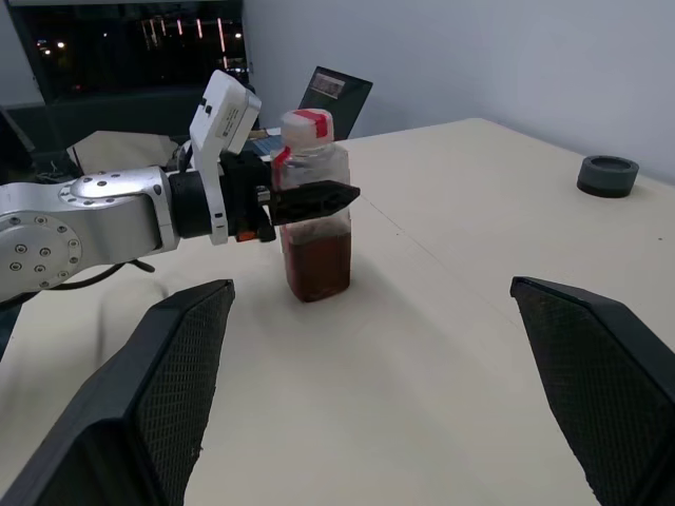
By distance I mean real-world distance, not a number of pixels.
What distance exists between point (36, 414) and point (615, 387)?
361mm

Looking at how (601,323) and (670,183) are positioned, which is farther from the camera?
(670,183)

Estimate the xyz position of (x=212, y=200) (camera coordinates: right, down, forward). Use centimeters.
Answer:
(-8.7, -3.9, 30.0)

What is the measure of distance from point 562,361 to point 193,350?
0.234 feet

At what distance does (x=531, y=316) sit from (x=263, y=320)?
30.4 centimetres

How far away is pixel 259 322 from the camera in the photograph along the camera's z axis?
37.4 centimetres

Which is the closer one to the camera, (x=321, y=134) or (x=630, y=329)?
(x=630, y=329)

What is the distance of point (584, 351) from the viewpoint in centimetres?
7.4

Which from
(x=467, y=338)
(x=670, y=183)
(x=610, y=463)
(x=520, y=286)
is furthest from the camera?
(x=670, y=183)

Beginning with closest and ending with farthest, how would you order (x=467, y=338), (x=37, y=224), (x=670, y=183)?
(x=37, y=224)
(x=467, y=338)
(x=670, y=183)

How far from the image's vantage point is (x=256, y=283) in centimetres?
42.4

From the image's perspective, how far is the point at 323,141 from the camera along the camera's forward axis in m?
0.33

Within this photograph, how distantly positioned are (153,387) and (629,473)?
74 mm

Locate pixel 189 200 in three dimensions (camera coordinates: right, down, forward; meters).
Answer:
(-0.104, -0.039, 0.302)

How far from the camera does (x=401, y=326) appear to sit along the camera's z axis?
367 mm

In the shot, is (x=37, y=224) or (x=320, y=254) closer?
(x=37, y=224)

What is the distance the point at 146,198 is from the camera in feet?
0.94

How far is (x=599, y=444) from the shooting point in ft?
0.23

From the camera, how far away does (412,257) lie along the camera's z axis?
1.500 ft

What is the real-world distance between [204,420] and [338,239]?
0.30 meters

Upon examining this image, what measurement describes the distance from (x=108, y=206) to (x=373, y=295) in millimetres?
240

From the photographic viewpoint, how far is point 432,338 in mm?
353

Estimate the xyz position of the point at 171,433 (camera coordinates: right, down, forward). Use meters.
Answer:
(-0.026, 0.029, 0.066)
